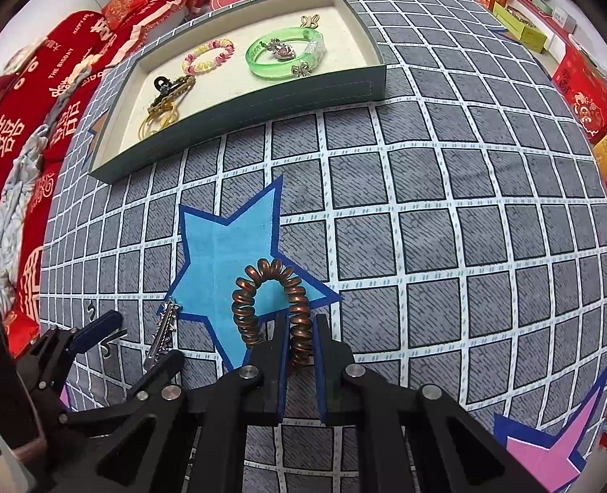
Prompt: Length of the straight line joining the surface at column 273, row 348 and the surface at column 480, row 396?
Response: 13.3 cm

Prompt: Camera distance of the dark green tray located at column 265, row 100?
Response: 15.3 cm

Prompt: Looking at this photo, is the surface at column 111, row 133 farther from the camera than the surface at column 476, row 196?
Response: yes

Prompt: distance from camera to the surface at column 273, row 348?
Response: 9.2 cm

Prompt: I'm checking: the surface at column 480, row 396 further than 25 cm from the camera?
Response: no

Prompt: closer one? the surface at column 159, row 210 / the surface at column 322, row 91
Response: the surface at column 322, row 91

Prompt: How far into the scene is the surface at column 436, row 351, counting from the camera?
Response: 12.1 cm

